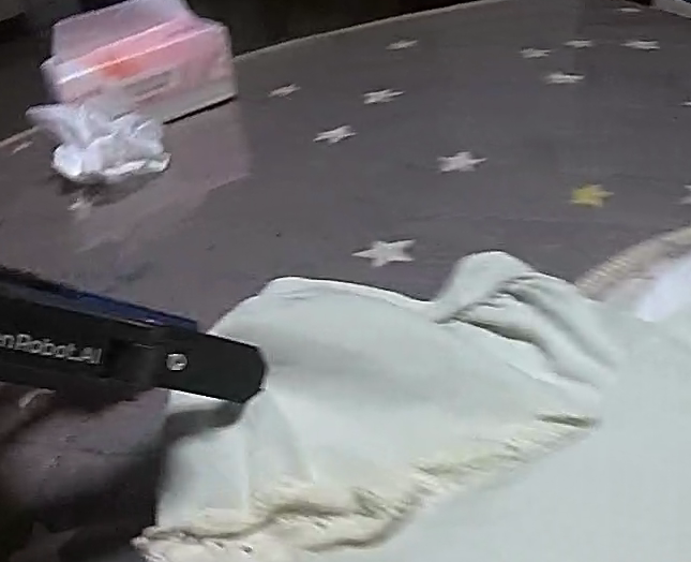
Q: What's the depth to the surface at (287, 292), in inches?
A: 12.0 in
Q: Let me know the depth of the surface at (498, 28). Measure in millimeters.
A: 650 mm
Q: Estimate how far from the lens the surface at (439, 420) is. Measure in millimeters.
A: 232 mm
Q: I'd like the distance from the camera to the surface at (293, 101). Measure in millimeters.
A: 538 mm
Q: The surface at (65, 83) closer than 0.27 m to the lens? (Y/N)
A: N
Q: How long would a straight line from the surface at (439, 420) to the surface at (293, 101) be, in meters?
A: 0.354 m
